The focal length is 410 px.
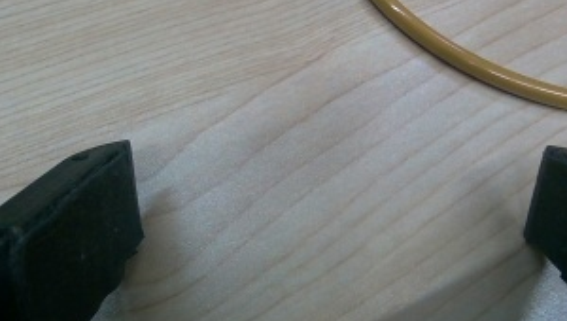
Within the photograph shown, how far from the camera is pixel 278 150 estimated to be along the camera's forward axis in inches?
4.58

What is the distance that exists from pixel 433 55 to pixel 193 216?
88 millimetres

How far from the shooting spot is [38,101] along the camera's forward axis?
0.123m

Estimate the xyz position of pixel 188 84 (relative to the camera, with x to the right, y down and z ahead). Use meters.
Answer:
(-0.029, -0.023, 0.124)

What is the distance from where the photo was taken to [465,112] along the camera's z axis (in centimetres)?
12.0

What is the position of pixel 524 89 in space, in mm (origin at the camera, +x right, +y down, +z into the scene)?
(70, -21, 116)

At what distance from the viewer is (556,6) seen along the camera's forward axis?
0.132 m

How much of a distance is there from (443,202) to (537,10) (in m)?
0.077

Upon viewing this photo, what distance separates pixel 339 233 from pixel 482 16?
0.286 feet

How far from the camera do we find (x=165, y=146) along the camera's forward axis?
0.385ft

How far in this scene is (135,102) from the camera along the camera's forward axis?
0.122 metres

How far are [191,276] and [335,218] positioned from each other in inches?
1.56

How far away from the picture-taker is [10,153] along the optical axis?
0.384 ft

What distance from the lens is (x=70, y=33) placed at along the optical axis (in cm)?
13.2
